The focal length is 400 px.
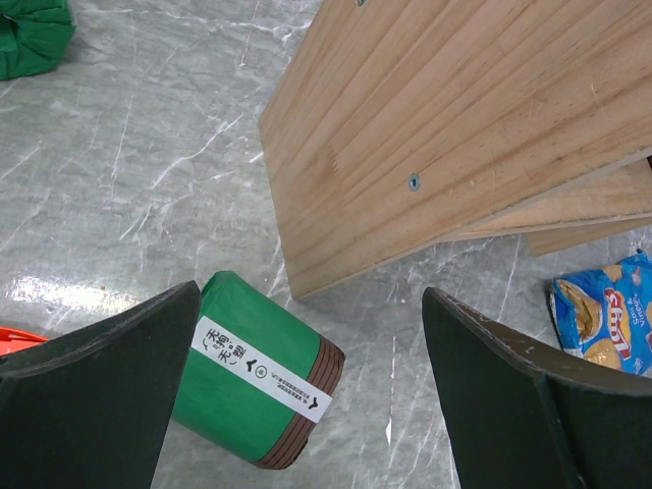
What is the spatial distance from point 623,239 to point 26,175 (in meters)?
0.88

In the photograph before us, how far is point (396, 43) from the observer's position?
230mm

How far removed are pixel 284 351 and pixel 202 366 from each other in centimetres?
5.4

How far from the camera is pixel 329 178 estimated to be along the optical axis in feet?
1.02

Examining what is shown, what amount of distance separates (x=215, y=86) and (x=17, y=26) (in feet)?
0.56

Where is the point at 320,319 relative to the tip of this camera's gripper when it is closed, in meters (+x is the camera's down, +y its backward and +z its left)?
(0.056, -0.259, -0.002)

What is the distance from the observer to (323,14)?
0.30 m

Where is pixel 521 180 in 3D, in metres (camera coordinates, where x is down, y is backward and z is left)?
(-0.028, -0.170, -0.084)

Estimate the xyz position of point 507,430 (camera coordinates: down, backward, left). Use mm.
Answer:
(37, -80, -37)

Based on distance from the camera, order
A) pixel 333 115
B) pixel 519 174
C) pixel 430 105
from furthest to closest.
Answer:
pixel 333 115 > pixel 430 105 > pixel 519 174

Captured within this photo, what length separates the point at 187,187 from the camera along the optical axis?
385 millimetres

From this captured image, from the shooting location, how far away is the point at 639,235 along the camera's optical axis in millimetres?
741

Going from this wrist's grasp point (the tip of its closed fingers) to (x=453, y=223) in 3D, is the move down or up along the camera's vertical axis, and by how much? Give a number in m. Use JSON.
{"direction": "up", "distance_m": 0.030}

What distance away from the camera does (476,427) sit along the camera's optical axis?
0.10 meters

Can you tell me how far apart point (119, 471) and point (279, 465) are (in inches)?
7.66

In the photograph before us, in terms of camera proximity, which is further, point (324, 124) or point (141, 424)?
point (324, 124)

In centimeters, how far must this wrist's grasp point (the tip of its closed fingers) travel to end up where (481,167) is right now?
10.4

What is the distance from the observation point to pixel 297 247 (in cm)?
37.7

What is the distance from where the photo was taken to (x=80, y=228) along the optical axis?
13.15 inches

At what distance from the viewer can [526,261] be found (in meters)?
0.57

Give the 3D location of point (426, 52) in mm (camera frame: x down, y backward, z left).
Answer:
(-104, -211, -54)

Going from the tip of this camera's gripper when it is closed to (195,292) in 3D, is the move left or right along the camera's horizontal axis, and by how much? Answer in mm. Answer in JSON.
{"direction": "left", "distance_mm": 43}

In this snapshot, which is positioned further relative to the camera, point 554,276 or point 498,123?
point 554,276

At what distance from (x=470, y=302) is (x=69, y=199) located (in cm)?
45.0

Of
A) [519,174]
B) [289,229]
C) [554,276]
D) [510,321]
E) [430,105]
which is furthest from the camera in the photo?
[554,276]

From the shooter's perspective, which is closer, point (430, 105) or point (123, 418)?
point (123, 418)

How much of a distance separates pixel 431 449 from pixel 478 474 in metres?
0.38
